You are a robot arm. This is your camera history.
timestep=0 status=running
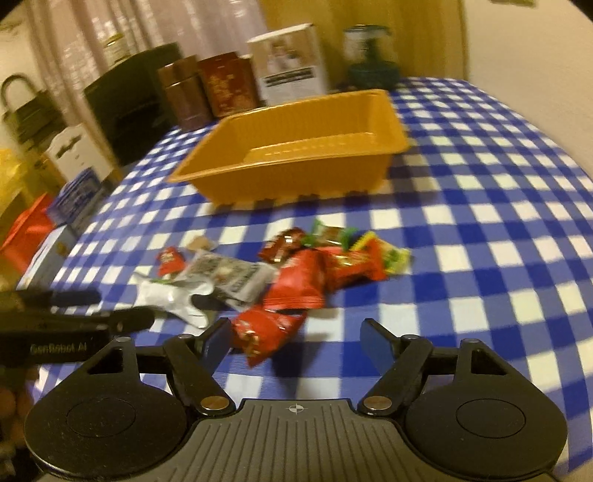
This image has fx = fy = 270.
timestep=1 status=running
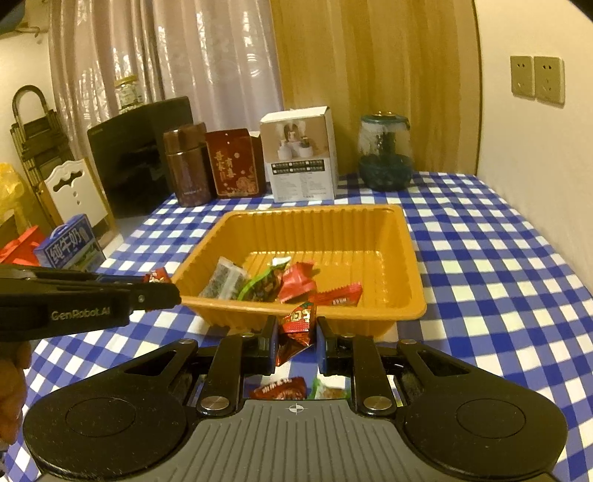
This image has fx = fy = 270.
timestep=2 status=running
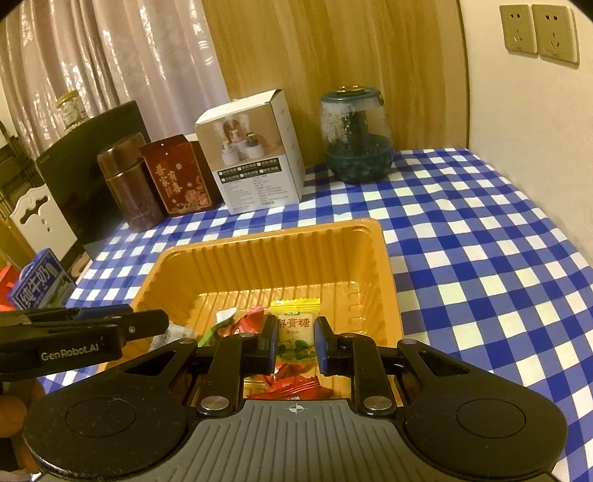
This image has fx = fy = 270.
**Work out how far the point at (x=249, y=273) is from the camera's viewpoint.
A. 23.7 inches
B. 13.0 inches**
B

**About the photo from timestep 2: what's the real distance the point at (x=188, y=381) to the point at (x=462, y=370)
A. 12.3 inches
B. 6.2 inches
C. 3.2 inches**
C

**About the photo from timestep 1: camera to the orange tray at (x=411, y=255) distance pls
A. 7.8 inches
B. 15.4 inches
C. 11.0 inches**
C

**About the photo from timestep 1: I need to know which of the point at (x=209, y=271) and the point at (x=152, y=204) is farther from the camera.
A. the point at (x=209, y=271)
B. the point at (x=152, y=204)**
B

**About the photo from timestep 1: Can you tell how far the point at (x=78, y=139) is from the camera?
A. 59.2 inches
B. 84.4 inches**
A

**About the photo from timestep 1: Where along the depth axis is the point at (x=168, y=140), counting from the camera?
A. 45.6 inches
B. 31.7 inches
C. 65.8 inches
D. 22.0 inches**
D

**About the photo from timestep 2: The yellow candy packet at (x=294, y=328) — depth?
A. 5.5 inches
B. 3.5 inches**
A

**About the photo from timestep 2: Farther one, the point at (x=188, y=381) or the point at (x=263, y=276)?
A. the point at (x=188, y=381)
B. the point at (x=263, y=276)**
B

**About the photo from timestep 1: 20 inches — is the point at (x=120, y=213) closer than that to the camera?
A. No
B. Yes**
A

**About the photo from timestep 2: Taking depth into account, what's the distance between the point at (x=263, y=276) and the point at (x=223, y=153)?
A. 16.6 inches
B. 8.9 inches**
B

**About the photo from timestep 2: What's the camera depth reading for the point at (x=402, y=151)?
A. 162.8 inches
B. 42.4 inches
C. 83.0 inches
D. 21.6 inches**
D

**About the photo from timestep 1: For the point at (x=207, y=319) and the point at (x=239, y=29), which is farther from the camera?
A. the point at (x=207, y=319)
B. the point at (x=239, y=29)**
B

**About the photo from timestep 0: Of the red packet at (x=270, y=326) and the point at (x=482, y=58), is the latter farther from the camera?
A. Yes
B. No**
A

